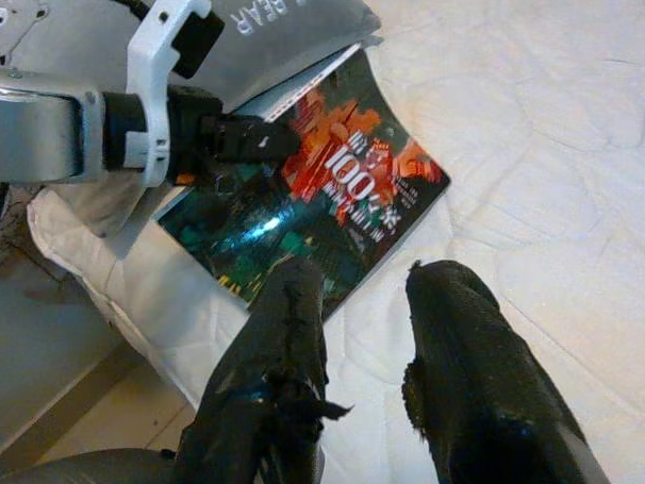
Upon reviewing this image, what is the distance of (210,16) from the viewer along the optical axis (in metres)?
0.248

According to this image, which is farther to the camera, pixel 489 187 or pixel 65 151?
pixel 489 187

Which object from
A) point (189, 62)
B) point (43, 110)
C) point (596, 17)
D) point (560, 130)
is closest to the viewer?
point (43, 110)

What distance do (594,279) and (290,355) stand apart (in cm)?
31.5

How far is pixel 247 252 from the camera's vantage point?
1.140ft

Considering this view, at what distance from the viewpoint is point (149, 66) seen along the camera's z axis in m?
0.247

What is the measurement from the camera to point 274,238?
350 millimetres

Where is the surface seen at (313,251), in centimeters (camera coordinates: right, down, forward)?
(-0.8, 0.8, 35.0)

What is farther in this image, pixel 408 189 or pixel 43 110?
pixel 408 189

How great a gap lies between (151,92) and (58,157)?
0.064 meters

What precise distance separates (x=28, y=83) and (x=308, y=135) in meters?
0.185

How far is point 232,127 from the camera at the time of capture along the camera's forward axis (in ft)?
0.949

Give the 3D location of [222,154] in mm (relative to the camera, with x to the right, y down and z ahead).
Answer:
(-68, -59, 295)

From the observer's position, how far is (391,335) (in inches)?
12.61

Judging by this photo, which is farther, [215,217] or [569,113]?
[569,113]

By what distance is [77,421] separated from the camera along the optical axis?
993mm

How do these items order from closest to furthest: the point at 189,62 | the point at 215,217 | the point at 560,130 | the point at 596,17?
the point at 189,62, the point at 215,217, the point at 560,130, the point at 596,17

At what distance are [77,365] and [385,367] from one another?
860 mm

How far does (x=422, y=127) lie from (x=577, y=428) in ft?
1.347

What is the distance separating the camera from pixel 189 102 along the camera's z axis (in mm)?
276

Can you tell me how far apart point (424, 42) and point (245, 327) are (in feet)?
1.779

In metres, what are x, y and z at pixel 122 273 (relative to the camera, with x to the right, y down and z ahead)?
(-0.201, 0.032, 0.437)

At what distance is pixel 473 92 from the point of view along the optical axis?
1.497 ft
